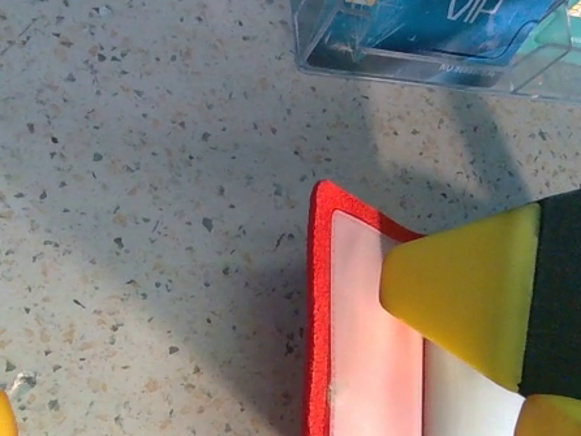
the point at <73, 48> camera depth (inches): 6
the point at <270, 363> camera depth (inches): 6
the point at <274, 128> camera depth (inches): 7
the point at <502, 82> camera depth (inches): 9
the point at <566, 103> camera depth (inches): 9
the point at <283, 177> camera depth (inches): 7
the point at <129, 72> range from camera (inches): 6
